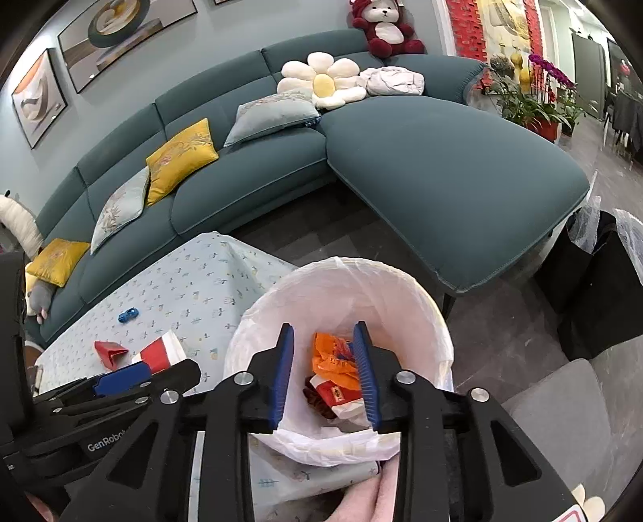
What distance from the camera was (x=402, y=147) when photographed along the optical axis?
617 millimetres

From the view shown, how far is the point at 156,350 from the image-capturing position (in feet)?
0.98

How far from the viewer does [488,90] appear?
1018 millimetres

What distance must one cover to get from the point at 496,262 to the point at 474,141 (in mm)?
401

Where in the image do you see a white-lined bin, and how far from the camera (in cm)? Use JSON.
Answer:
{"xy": [342, 321], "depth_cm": 41.3}

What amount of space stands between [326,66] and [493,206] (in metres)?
1.27

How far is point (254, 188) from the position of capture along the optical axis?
0.89 meters

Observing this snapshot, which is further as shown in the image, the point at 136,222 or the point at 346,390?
the point at 136,222

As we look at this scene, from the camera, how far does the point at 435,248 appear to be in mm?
472

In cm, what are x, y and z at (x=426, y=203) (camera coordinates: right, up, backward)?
(22.1, 14.3, -48.8)

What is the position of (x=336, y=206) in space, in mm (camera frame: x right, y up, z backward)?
(66, 312, -1191)

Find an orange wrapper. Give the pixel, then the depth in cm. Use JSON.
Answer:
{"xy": [334, 361], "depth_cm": 37.4}

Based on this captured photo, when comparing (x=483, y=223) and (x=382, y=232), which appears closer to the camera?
(x=483, y=223)

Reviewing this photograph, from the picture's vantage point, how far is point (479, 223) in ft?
1.37

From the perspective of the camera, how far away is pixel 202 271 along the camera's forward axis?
0.45m

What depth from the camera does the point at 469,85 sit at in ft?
2.71

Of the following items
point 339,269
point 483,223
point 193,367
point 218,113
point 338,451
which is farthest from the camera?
point 218,113

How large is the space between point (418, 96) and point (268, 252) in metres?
1.07

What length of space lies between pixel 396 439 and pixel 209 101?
1.61m
